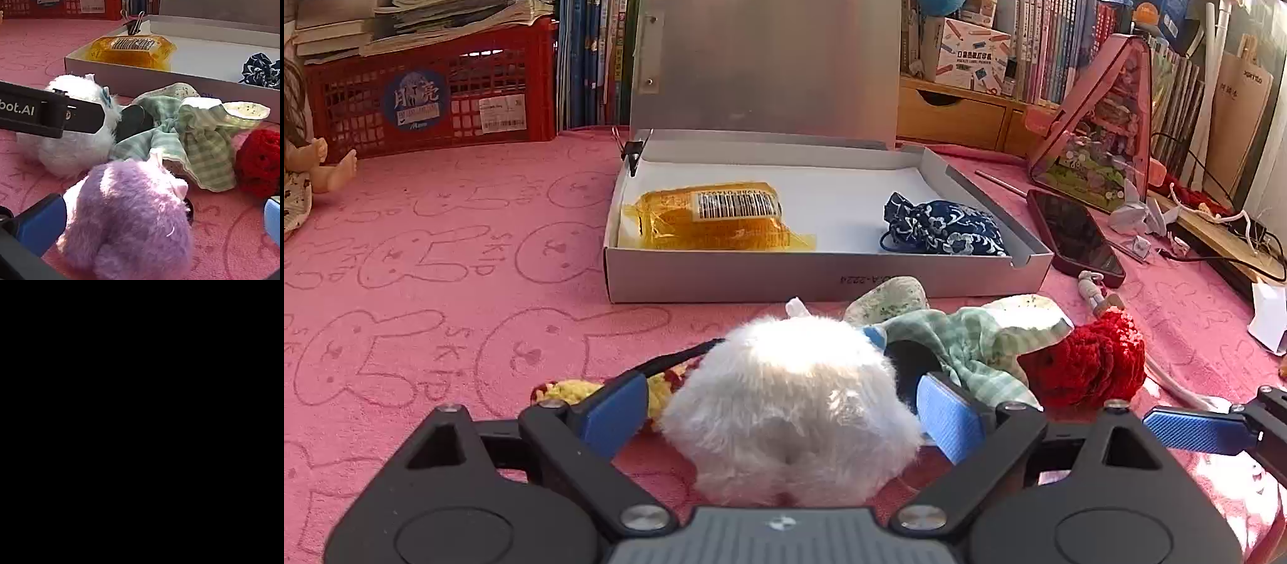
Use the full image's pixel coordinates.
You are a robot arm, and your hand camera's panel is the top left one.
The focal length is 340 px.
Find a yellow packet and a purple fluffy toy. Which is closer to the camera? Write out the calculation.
Yellow packet: pixel (133, 50), depth ~ 34.2 cm
Purple fluffy toy: pixel (127, 227), depth ~ 13.0 cm
Comparison: 13.0 < 34.2
Closer: purple fluffy toy
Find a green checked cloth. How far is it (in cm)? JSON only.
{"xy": [195, 142], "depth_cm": 21.9}
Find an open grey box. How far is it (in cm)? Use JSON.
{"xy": [209, 82], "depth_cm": 30.2}
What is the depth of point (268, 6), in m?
0.550
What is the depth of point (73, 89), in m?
0.229
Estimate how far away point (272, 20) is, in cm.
55.1
